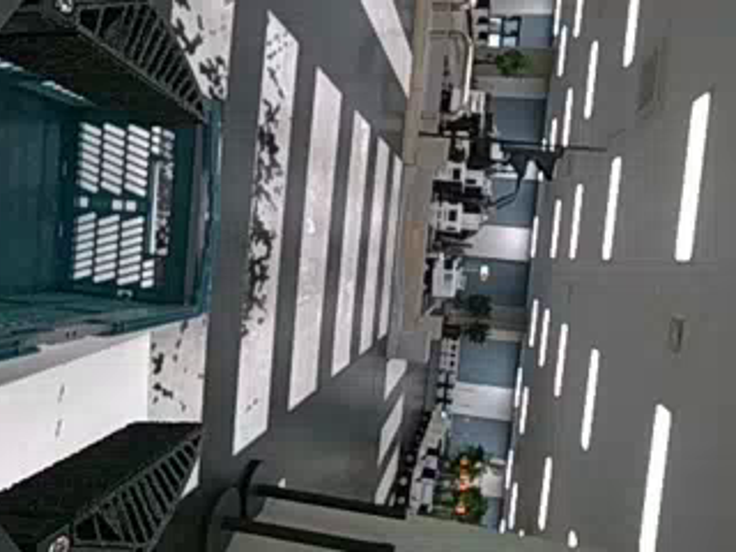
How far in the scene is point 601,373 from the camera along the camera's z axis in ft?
18.72

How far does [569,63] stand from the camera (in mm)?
10292

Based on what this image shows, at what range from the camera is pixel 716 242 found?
10.493 feet

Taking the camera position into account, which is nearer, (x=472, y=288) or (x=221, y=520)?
(x=221, y=520)

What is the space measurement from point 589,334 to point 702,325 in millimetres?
3242

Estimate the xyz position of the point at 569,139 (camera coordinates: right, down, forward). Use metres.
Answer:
(3.860, -2.625, 9.310)

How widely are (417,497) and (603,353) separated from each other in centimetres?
455.8

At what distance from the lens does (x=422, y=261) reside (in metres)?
7.28

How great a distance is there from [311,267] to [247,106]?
1352mm

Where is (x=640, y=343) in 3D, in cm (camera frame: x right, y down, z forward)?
(252.2, 62.9, 445.9)

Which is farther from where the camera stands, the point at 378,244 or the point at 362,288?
the point at 378,244

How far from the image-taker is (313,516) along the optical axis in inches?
120.95

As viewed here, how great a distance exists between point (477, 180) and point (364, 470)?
5.95 m

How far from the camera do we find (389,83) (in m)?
5.18

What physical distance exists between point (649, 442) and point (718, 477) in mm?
1192

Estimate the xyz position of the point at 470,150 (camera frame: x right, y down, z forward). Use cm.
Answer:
(197.1, -240.4, 944.7)

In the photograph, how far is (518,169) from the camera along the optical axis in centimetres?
625.2

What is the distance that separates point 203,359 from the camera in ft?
7.30

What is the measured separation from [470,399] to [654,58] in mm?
10625

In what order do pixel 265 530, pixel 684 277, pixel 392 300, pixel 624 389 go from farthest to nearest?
pixel 392 300 > pixel 624 389 > pixel 684 277 > pixel 265 530

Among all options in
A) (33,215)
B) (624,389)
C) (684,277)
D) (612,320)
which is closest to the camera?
(33,215)

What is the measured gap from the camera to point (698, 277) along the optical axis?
343.2 centimetres

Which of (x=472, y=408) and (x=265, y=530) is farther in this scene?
(x=472, y=408)
